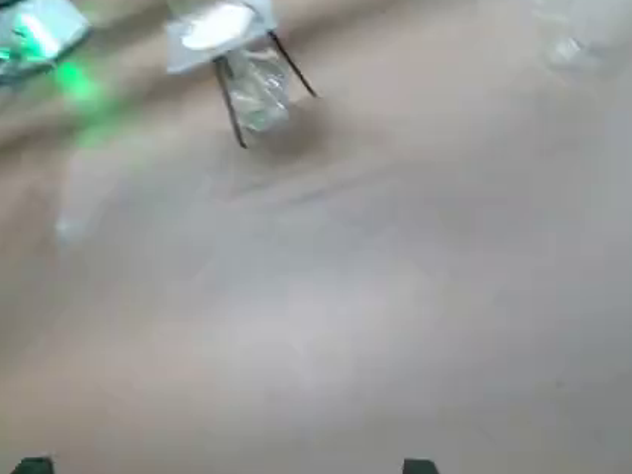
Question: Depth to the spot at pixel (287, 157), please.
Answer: 68.3 centimetres

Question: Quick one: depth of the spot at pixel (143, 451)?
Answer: 48.1 centimetres

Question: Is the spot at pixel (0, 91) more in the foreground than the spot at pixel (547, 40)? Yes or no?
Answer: no

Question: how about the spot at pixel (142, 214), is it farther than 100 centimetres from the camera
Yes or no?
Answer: no

